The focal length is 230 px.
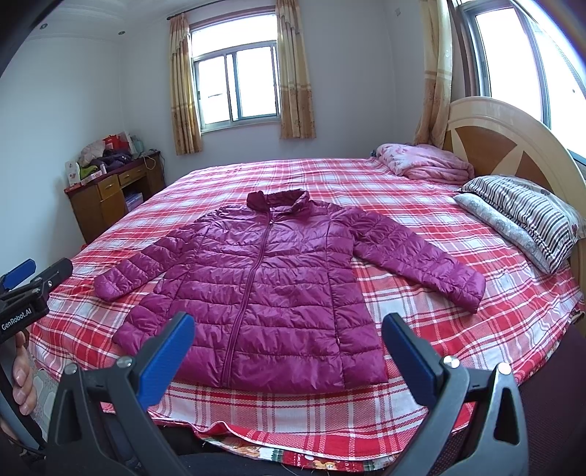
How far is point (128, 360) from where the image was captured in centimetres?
6.6

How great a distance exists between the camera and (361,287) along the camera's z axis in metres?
0.383

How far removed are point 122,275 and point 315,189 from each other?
74.5cm

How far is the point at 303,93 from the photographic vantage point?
5.916ft

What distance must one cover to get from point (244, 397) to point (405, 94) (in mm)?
2554

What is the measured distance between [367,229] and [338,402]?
1.292 ft

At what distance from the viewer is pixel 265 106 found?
6.726ft

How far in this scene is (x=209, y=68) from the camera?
5.902ft

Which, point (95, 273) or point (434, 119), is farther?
point (434, 119)

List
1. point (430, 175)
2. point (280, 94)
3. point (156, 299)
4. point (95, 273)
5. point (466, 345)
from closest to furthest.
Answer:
point (466, 345) < point (156, 299) < point (95, 273) < point (430, 175) < point (280, 94)

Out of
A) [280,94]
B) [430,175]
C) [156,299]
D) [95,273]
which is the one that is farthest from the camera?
[280,94]

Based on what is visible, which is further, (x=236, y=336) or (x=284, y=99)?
(x=284, y=99)

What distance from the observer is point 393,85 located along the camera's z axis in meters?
1.681

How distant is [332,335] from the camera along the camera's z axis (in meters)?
0.296

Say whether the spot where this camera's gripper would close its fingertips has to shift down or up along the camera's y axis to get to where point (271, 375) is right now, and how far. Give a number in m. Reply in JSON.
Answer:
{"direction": "down", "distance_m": 0.123}

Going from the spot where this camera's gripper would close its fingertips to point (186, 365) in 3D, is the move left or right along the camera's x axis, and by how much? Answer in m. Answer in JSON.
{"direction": "left", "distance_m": 0.139}

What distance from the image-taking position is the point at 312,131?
2.019m

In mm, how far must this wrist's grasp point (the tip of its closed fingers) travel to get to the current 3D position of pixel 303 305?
224

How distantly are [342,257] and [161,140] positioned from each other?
269.3cm

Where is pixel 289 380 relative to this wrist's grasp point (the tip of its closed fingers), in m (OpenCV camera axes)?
(0.004, 0.126, 0.121)

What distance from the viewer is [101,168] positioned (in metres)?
1.432

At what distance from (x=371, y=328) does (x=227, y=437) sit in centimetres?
24.6

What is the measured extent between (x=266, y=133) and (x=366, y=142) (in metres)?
1.057

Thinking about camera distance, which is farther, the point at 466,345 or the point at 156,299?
the point at 156,299

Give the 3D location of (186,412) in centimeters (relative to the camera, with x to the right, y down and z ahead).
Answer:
(-13.6, 22.1, 23.0)

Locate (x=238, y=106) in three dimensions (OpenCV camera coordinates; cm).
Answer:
(-50.9, -156.1, 205.1)

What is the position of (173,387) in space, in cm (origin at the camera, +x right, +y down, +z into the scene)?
(-16.3, 19.7, 25.4)
